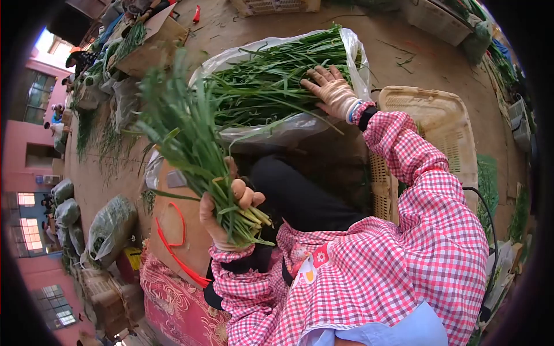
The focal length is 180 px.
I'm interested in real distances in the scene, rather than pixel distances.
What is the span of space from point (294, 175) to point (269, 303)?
1.078 ft

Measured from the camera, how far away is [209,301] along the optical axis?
1.499ft

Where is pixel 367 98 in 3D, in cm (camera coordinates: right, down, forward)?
(24.1, -19.3, 36.6)

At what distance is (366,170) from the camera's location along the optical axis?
0.786 m

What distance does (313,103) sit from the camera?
45.6cm

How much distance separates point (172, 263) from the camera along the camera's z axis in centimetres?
66.8

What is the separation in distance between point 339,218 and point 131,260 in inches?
59.83

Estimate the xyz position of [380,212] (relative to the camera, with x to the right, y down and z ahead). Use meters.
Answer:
(0.448, 0.155, 0.620)

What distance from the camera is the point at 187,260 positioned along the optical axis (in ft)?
2.108

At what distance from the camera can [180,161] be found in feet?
0.750

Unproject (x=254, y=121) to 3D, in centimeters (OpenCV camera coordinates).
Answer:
(-5.2, -15.7, 50.6)

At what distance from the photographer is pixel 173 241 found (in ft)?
2.202

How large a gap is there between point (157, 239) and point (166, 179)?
1.027 ft

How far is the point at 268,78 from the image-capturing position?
0.469 m

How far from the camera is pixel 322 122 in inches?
17.83

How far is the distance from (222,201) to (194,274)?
1.986 ft
